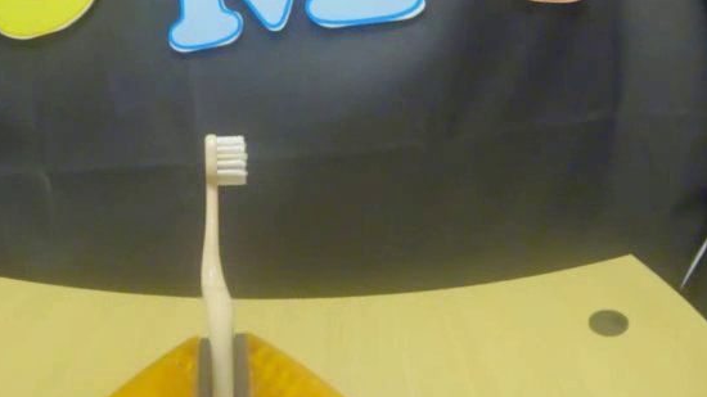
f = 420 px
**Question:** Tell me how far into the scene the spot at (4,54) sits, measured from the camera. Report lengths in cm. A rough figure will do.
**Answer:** 51cm

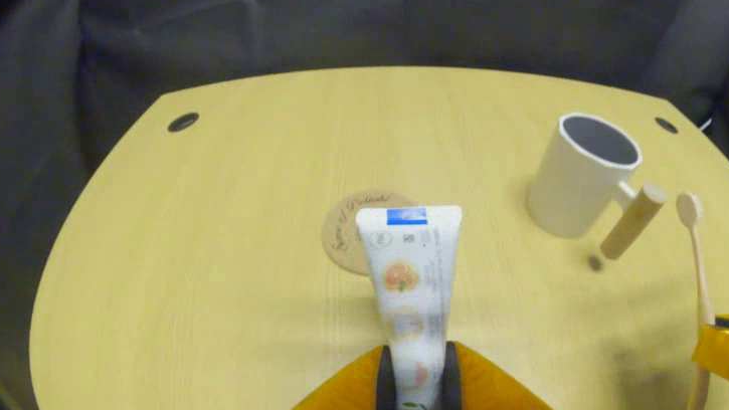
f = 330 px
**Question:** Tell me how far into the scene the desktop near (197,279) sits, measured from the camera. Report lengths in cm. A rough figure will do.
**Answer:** 26cm

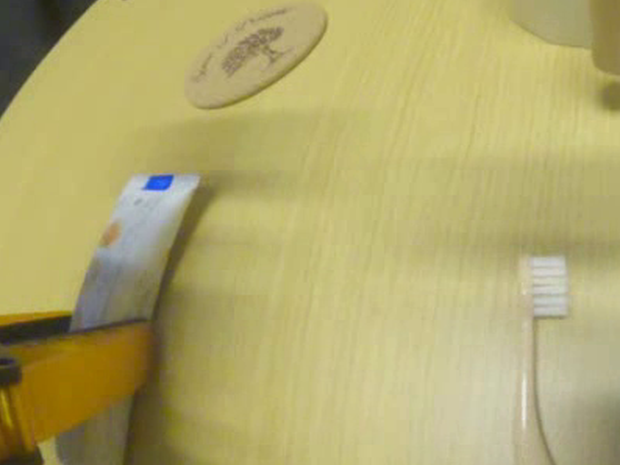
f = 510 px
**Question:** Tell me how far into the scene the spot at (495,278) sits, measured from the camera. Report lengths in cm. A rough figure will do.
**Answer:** 17cm

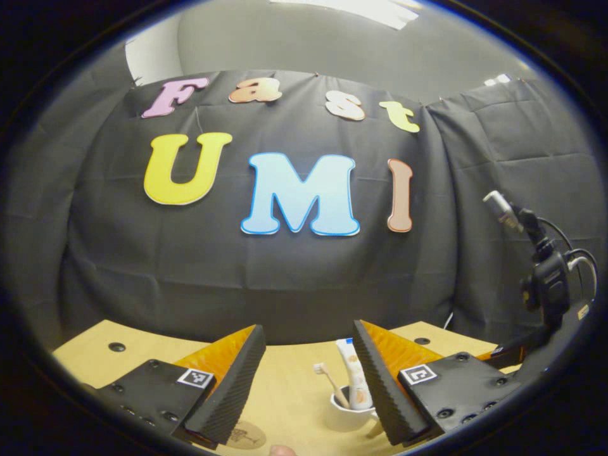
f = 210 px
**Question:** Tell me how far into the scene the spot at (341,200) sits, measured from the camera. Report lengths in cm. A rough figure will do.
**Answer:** 79cm

